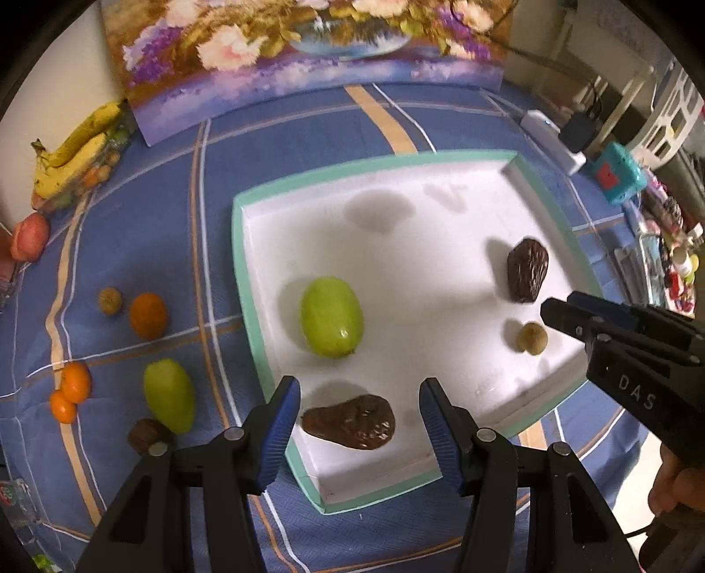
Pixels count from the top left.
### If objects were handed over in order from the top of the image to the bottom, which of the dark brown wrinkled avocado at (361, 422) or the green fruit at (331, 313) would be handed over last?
the dark brown wrinkled avocado

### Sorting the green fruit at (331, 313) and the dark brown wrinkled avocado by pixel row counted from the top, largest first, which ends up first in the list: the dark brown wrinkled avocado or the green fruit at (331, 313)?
the dark brown wrinkled avocado

